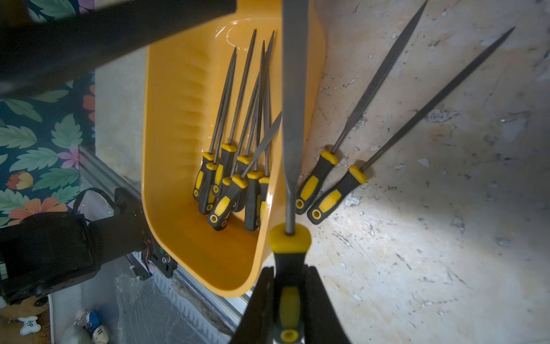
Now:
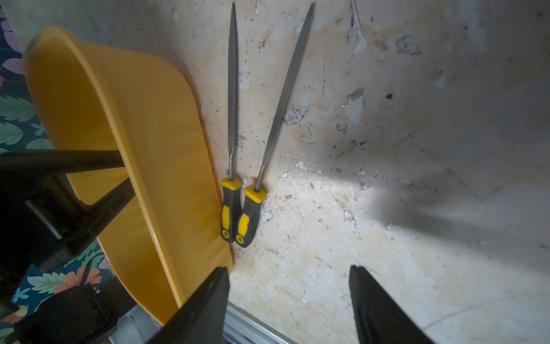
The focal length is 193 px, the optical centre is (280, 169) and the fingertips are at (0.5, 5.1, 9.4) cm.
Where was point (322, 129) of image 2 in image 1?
[467, 135]
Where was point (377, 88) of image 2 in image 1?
[546, 116]
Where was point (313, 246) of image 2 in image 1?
[399, 243]
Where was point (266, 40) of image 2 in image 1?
[441, 41]
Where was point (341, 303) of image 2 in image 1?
[405, 307]
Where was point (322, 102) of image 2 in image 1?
[478, 111]
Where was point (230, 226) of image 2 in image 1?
[310, 197]
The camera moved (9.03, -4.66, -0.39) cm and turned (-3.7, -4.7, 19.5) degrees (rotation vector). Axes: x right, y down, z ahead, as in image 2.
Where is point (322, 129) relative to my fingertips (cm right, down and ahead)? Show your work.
Same point in image 1: (467, 135)
Lens distortion: small
With the camera's turn undone = (467, 135) rotated by (3.7, 4.7, -19.5) degrees = (478, 48)
Shift in x = 478 - 322 = 156 px
Pixels from centre = 478 - 280 = 198 px
Depth = (focal length · move right - pixels from centre · move ahead) / shift = (193 · 9.03 - 198 · (-0.39)) / 156 = (1742.79 - (-77.22)) / 156 = 1820.01 / 156 = 11.7 cm
Right of the camera ≈ 2.6 cm
Down from the camera ≈ -2.2 cm
From the fingertips = (right, down, depth) - fingertips = (2.6, -2.2, 11.7) - (0.5, 5.1, 9.4) = (2.1, -7.3, 2.3) cm
Between the fingers? no
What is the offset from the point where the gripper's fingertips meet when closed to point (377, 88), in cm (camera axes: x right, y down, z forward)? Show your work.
Same point in image 1: (546, 116)
Lens distortion: small
With the camera's turn undone = (546, 116) rotated by (3.7, 4.7, -19.5) degrees = (567, -9)
Shift in x = 567 - 377 = 190 px
Pixels from centre = 567 - 280 = 287 px
Depth = (focal length · move right - pixels from centre · move ahead) / shift = (193 · 9.03 - 287 · (-0.39)) / 190 = (1742.79 - (-111.93)) / 190 = 1854.72 / 190 = 9.8 cm
Right of the camera ≈ 4.9 cm
Down from the camera ≈ -3.8 cm
From the fingertips = (right, down, depth) - fingertips = (4.9, -3.8, 9.8) - (0.5, 5.1, 9.4) = (4.4, -8.9, 0.4) cm
Between the fingers? no
